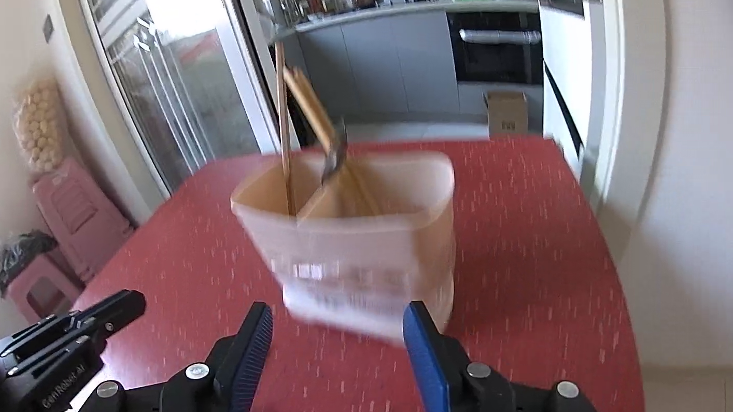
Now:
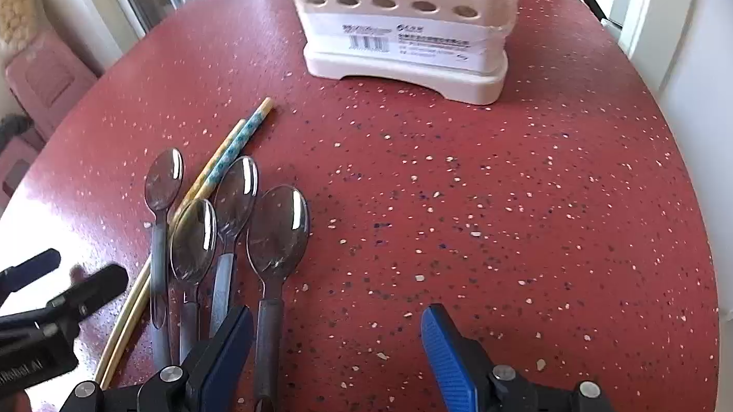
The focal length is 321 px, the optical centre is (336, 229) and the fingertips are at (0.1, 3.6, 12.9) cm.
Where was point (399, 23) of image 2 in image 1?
[348, 293]
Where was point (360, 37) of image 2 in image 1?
[322, 297]
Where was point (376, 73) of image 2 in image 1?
[337, 325]
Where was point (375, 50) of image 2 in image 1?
[334, 307]
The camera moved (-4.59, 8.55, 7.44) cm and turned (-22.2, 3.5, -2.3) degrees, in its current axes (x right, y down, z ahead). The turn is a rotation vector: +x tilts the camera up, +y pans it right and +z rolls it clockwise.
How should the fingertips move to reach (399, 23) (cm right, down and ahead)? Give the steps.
Same point in image 1: (348, 293)
Lens distortion: too large to triangulate
Depth by eye ≈ 16.8 cm
Right of the camera ≈ 4.0 cm
Down from the camera ≈ -13.0 cm
Offset = (right, down, depth) − fingertips = (4.0, -13.0, 16.8) − (0.1, 3.6, 12.9) = (3.9, -16.6, 3.9) cm
Between the fingers? no
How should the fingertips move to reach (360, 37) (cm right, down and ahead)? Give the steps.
Same point in image 1: (322, 297)
Lens distortion: too large to triangulate
Depth by eye ≈ 19.1 cm
Right of the camera ≈ 1.6 cm
Down from the camera ≈ -13.2 cm
Offset = (right, down, depth) − fingertips = (1.6, -13.2, 19.1) − (0.1, 3.6, 12.9) = (1.5, -16.8, 6.2) cm
Between the fingers? no
